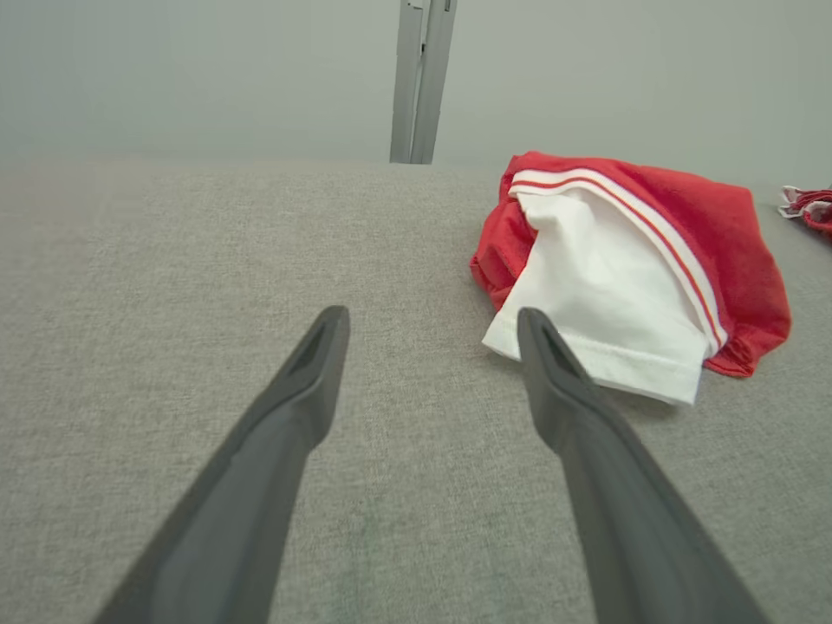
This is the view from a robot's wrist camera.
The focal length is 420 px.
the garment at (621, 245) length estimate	17.3 centimeters
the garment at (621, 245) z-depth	21.5 centimeters
